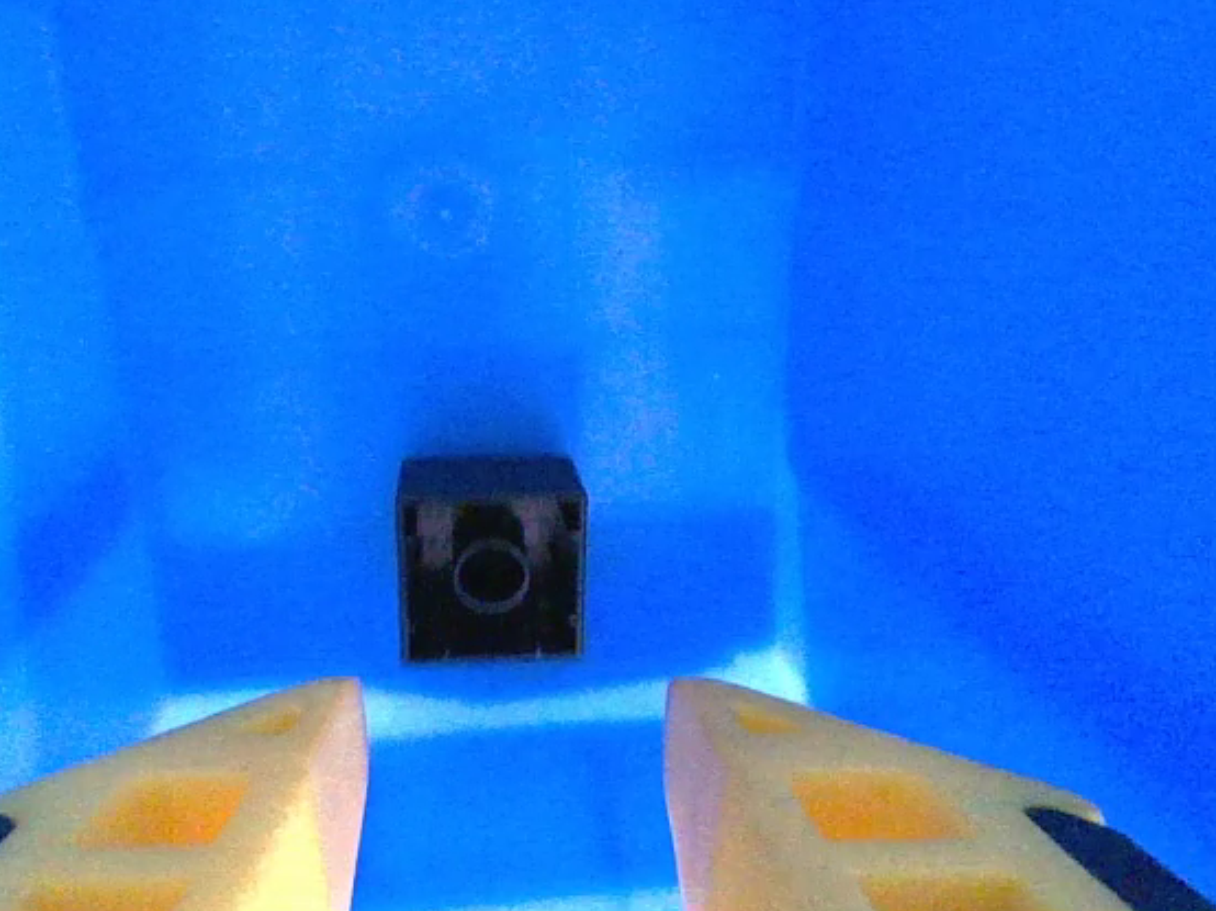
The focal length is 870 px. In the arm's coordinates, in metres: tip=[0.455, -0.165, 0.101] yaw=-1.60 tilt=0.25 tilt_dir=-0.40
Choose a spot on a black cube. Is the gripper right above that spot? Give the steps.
Black cube: at (492, 527)
Going straight down, the gripper lands at: (482, 540)
Offset right in the picture ≈ 0.002 m
Offset up in the picture ≈ 0.002 m
Picture right, in the arm's axes = (cos(yaw), sin(yaw)) = (cos(-1.60), sin(-1.60)) = (-0.029, -1.000)
Picture up, in the arm's axes = (-sin(yaw), cos(yaw)) = (1.000, -0.029)
Move = offset right * picture right + offset up * picture up = 0.002 * (-0.029, -1.000) + 0.002 * (1.000, -0.029) = (0.002, -0.002) m
Goal = tip + move = (0.455, -0.165) + (0.002, -0.002) = (0.457, -0.167) m
Distance to move = sqrt(0.002^2 + (-0.002)^2) = 0.003 m
Lined up (within 0.02 m)? 0.003 < 0.02, so yes
